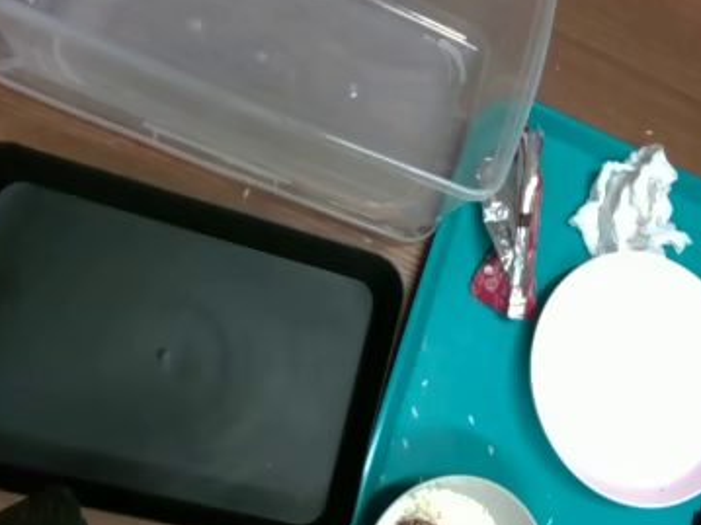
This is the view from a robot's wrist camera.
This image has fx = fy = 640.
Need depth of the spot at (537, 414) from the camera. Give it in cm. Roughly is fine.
44 cm
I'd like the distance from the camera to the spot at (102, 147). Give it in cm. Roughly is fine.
43 cm
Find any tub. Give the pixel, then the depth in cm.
(254, 63), 46 cm
